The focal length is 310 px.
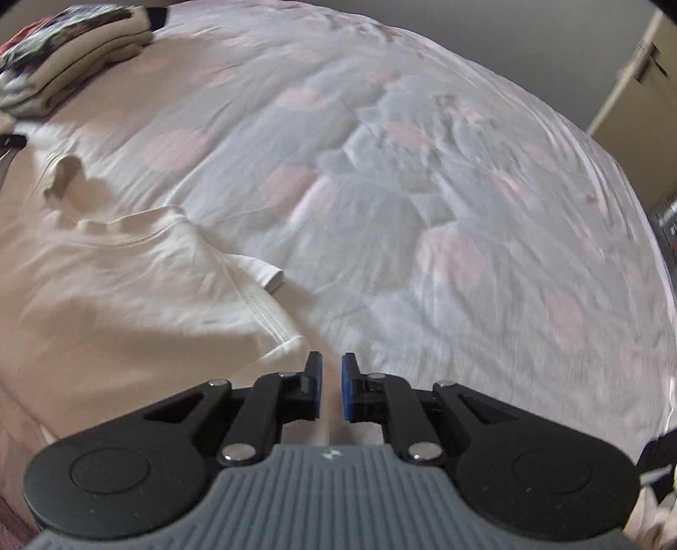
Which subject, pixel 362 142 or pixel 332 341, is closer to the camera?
pixel 332 341

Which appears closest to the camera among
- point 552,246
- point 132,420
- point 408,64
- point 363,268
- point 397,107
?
point 132,420

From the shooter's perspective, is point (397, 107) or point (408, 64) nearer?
point (397, 107)

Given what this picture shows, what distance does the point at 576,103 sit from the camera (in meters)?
1.026

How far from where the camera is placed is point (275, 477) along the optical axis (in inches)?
1.92

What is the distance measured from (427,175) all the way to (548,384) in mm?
250

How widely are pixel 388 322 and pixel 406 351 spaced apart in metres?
0.026

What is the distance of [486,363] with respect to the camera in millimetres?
228

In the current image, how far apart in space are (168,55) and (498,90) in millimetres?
742

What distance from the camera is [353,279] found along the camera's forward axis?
24.6 cm

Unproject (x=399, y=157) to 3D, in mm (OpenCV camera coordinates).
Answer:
(75, -146, 334)

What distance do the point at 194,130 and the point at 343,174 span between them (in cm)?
18.0

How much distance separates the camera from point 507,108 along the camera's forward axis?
0.537 metres

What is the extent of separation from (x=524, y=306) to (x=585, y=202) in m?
0.333

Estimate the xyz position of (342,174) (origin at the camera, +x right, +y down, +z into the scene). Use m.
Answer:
(0.008, -0.110, 0.303)

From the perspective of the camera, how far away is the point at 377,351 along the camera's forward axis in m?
0.217

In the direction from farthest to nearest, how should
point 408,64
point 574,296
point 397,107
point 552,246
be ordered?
1. point 408,64
2. point 397,107
3. point 552,246
4. point 574,296

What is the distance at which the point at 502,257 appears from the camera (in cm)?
28.8

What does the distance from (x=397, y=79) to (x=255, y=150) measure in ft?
1.120

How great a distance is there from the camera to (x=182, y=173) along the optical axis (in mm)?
270

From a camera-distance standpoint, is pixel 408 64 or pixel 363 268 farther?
pixel 408 64

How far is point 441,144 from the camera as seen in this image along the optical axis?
0.369m

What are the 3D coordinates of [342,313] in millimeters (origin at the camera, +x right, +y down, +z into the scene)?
(6, 20, 229)
